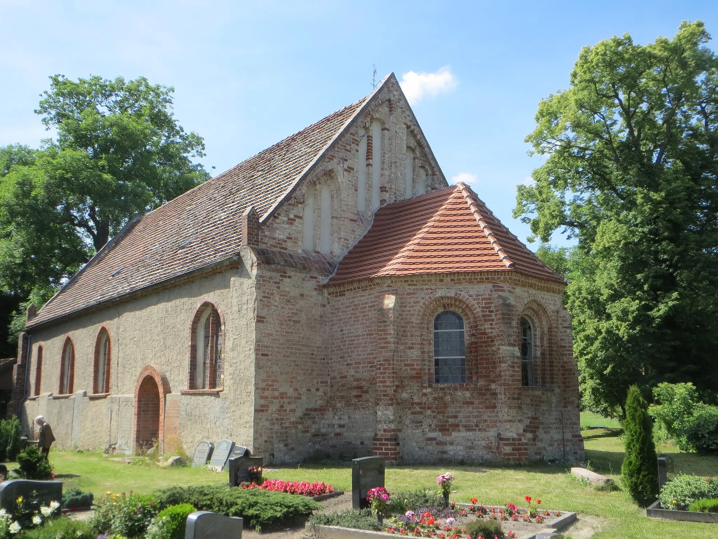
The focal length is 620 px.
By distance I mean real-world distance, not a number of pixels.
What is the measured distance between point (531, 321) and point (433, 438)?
405 cm

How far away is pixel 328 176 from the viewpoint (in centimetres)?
1783

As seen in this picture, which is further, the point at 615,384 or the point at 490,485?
the point at 615,384

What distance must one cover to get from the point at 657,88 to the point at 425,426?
663 inches

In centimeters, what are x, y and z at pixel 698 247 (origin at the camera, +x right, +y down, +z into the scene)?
(1154, -76, 2091)

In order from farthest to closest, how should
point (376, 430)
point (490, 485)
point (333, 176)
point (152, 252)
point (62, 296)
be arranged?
point (62, 296), point (152, 252), point (333, 176), point (376, 430), point (490, 485)

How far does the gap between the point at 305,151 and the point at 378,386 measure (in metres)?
7.97

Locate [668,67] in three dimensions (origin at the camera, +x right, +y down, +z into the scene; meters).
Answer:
(11.49, -7.48, 22.84)

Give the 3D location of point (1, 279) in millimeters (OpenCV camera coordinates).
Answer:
(-18002, 504, 31047)

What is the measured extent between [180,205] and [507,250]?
1488 cm

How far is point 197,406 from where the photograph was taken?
642 inches

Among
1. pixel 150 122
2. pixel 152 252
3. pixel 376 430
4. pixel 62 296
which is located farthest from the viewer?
pixel 150 122

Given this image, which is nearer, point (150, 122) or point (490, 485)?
point (490, 485)

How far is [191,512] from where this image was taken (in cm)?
762

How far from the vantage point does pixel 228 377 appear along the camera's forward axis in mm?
15492

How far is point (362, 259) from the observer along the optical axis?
16.8 m

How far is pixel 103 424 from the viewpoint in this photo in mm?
20469

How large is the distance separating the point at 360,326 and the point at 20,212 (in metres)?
21.8

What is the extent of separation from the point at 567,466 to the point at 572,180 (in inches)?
596

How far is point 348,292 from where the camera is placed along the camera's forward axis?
1619 cm

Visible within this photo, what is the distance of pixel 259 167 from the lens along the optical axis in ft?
69.8

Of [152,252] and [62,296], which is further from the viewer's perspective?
[62,296]

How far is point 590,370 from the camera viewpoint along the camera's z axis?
23047 millimetres
